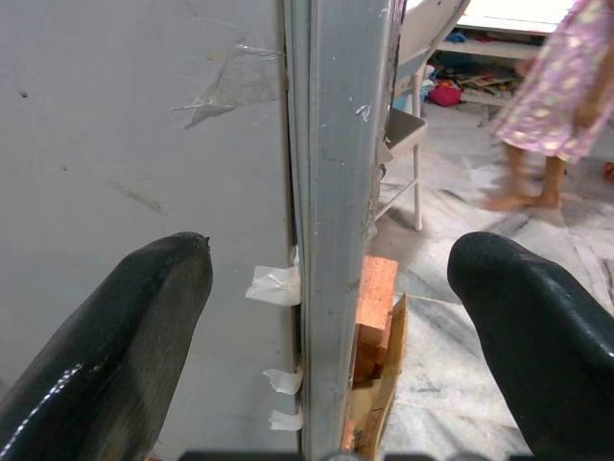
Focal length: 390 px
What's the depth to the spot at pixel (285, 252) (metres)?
0.213 metres
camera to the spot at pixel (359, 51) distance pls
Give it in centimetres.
13.5 centimetres
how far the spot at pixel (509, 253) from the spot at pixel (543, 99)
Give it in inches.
54.7 inches
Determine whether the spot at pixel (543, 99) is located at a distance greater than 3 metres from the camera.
no
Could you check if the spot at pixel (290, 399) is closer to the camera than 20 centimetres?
no
